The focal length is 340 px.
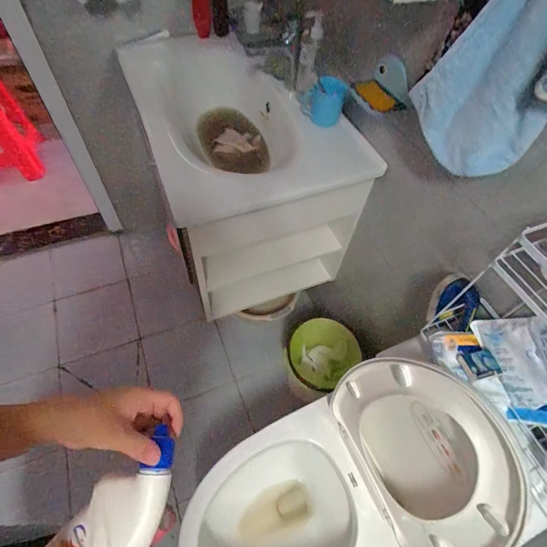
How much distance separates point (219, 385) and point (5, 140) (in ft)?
4.79

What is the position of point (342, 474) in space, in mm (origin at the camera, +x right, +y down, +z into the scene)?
(168, 491, 828)

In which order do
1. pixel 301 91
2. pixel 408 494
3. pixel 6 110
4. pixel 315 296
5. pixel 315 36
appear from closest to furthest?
pixel 408 494, pixel 315 36, pixel 301 91, pixel 315 296, pixel 6 110

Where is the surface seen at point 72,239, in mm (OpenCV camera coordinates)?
(-962, -161, 1622)

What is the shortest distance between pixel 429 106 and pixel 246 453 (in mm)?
827

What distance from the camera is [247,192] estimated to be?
729 mm

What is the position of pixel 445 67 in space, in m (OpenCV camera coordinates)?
(0.256, -0.305, 0.502)

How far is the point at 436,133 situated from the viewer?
1.904 feet

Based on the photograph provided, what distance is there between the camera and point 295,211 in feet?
2.77

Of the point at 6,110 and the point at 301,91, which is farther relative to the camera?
the point at 6,110

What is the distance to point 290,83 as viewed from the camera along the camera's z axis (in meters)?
0.99

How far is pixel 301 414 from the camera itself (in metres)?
0.88

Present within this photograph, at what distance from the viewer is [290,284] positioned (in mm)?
1161

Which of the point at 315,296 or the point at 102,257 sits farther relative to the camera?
the point at 102,257

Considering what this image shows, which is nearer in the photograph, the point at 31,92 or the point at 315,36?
the point at 315,36

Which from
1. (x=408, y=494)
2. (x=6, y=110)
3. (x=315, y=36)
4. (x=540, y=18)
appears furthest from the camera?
(x=6, y=110)

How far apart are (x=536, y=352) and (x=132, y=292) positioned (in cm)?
145.0

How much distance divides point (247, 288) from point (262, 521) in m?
0.64

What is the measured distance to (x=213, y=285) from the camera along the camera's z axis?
1.00 m

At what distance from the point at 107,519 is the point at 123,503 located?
1.9cm

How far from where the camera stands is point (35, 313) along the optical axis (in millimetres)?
1526

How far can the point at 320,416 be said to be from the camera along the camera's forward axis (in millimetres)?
873

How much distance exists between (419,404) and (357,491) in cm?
31.0
